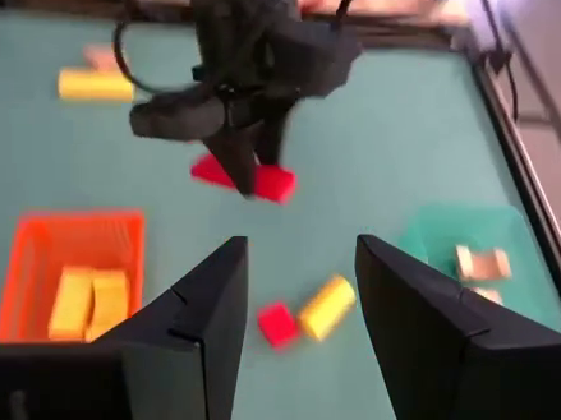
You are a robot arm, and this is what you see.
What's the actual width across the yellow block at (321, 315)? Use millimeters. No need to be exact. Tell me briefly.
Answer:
A gripper closing on the yellow block at (321, 315) needs an opening of about 34 millimetres.
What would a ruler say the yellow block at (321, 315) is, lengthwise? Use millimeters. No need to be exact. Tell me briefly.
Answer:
In real life, the yellow block at (321, 315) is about 66 millimetres long.
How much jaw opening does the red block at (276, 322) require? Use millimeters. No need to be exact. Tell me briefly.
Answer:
The width of the red block at (276, 322) is 31 millimetres.
